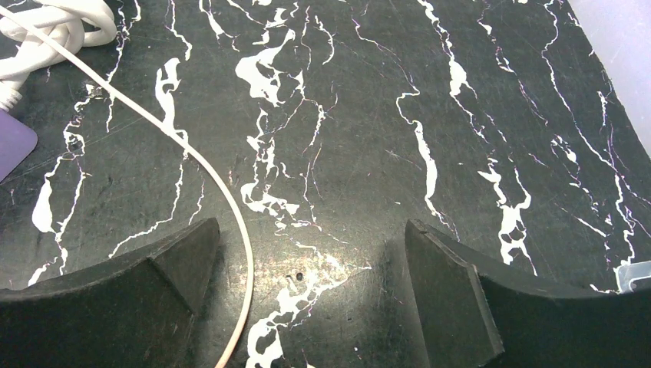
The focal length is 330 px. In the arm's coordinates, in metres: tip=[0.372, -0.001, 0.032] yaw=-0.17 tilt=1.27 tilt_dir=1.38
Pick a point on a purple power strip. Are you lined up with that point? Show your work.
Purple power strip: at (17, 134)
Going straight down, the gripper lands at: (306, 237)
Offset right in the picture ≈ -0.142 m
Offset up in the picture ≈ 0.046 m
Picture right, in the arm's axes = (cos(yaw), sin(yaw)) = (cos(-0.17), sin(-0.17)) = (0.986, -0.169)
Picture up, in the arm's axes = (-sin(yaw), cos(yaw)) = (0.169, 0.986)
Move = offset right · picture right + offset up · picture up = -0.142 · (0.986, -0.169) + 0.046 · (0.169, 0.986) = (-0.132, 0.069) m
Target = tip + move = (0.372, -0.001) + (-0.132, 0.069) = (0.240, 0.068) m
Length of the move = √((-0.132)² + 0.069²) = 0.149 m
Lined up (within 0.02 m)? 0.149 ≥ 0.02, so no
